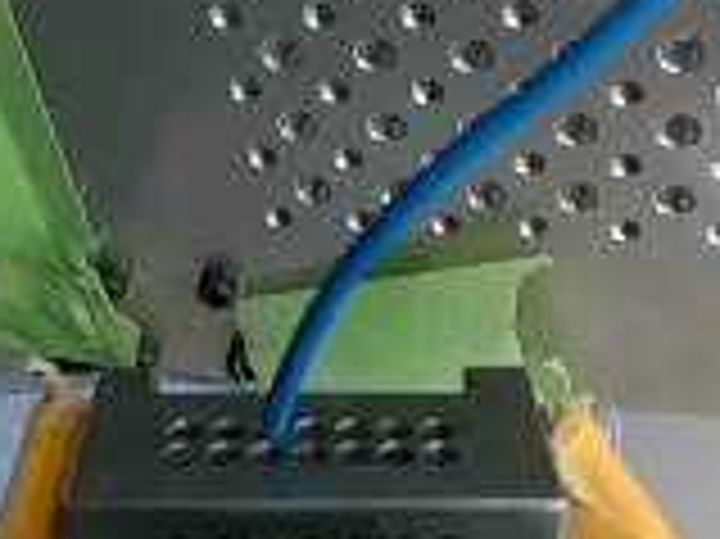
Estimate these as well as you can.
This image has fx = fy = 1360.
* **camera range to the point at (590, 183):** 29.9cm.
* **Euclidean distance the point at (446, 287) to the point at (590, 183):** 4.7cm.
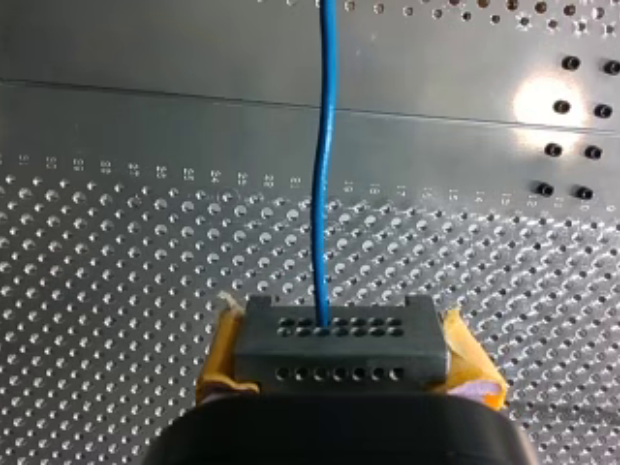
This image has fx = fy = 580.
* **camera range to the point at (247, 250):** 45.5cm.
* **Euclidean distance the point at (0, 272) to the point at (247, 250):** 19.2cm.
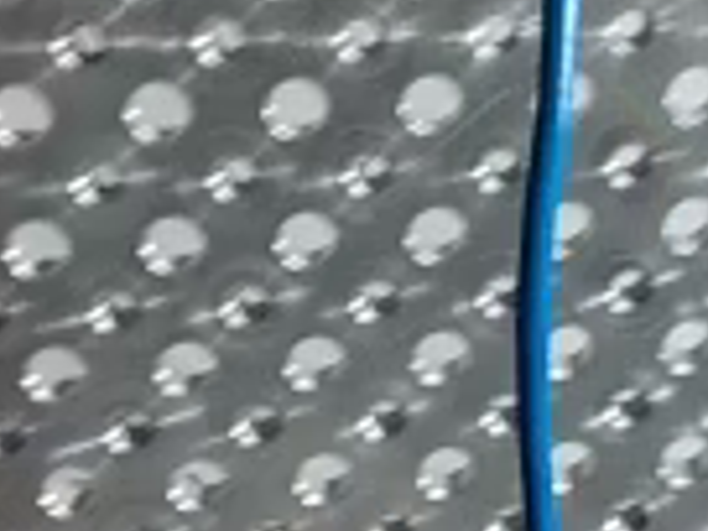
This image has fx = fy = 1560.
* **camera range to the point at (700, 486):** 25.4cm.
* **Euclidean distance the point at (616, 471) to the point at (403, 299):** 4.6cm.
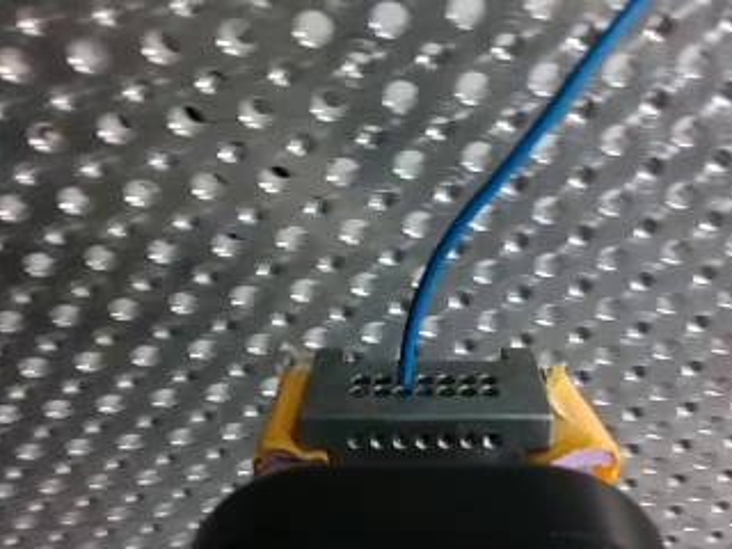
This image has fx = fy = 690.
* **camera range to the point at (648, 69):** 18.5cm.
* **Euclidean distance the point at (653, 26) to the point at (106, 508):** 26.8cm.
